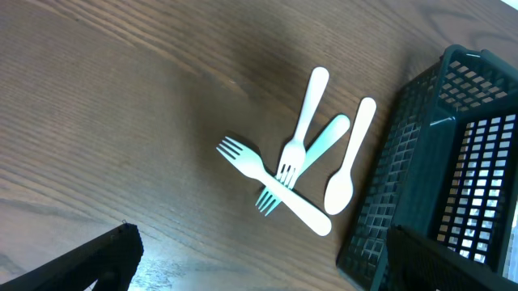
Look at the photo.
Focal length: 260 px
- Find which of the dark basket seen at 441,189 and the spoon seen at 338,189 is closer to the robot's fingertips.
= spoon
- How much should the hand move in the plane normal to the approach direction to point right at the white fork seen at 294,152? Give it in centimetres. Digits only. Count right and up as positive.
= (3.8, -6.6)
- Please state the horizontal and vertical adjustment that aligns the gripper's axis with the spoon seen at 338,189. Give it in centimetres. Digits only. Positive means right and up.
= (9.3, -11.2)
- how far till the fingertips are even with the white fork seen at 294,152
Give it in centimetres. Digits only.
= 19.4
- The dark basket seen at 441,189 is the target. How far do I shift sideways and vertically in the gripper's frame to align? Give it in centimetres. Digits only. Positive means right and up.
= (23.6, -12.9)
